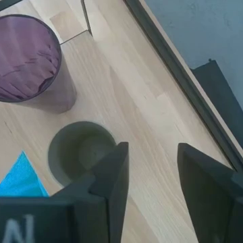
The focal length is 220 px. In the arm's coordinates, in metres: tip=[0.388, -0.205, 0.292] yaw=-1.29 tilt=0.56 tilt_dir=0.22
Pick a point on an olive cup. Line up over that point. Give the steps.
Olive cup: pixel (80, 152)
Going straight down, the gripper lands at: (129, 163)
Error right in the image ≈ -0.079 m
Error up in the image ≈ 0.017 m
Image right, in the arm's axes = (cos(yaw), sin(yaw)) = (cos(-1.29), sin(-1.29)) = (0.277, -0.961)
Image up, in the arm's axes = (-sin(yaw), cos(yaw)) = (0.961, 0.277)
Move = error right × image right + error up × image up = -0.079 × (0.277, -0.961) + 0.017 × (0.961, 0.277) = (-0.006, 0.081) m
Target = tip + move = (0.388, -0.205) + (-0.006, 0.081) = (0.382, -0.124) m
Length of the move = √((-0.006)² + 0.081²) = 0.081 m
Lined up before moving (within 0.02 m)? 0.081 ≥ 0.02, so no
